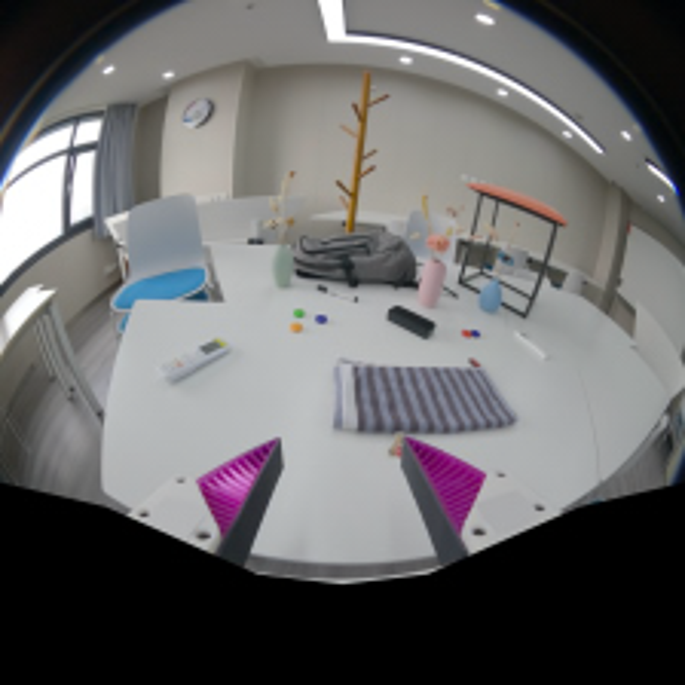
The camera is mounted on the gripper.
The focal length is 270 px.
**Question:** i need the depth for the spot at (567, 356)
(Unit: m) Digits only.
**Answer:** 0.691

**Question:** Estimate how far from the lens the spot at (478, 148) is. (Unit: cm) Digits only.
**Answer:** 209.7

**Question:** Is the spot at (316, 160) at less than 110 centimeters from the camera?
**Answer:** Nope.

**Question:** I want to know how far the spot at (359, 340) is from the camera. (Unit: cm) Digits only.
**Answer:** 63.9

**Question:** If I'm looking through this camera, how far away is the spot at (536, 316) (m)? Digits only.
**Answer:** 0.936

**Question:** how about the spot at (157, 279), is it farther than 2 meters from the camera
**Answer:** Nope.

